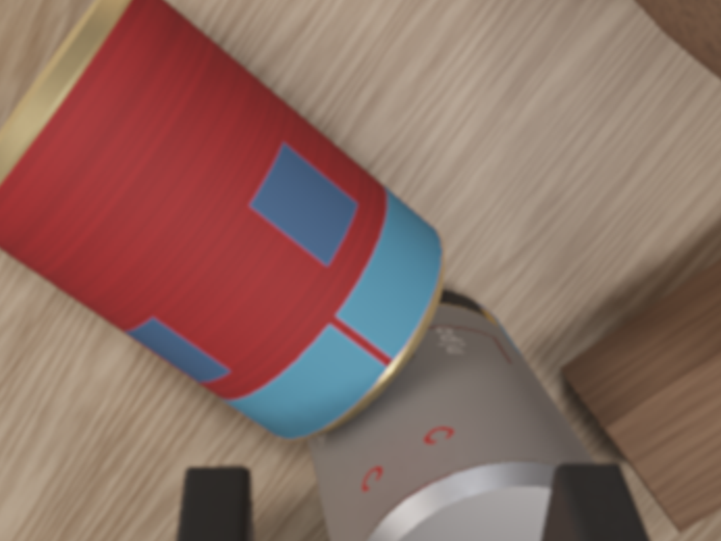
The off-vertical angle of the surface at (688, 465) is 90°.
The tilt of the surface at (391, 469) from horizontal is 90°.
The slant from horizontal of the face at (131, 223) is 3°.
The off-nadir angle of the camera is 24°.
